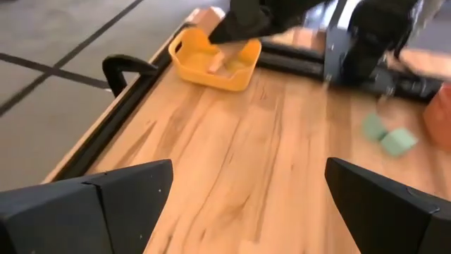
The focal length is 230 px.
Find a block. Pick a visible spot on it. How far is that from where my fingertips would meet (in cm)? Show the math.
Where the fingertips would meet: at (249, 169), depth ≈ 11.0 cm
Block: at (399, 140), depth ≈ 33.3 cm
Ahead = object depth − fingertip depth = 33.3 − 11.0 = 22.3 cm
Right of the fingertips ≈ 24.3 cm
Down from the fingertips ≈ -0.2 cm
Distance = √(ahead² + right² + down²) = √(22.3² + 24.3² + (-0.2)²) = 33.0 cm
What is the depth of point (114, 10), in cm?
223.3
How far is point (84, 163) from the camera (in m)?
0.312
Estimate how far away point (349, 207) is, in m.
0.088
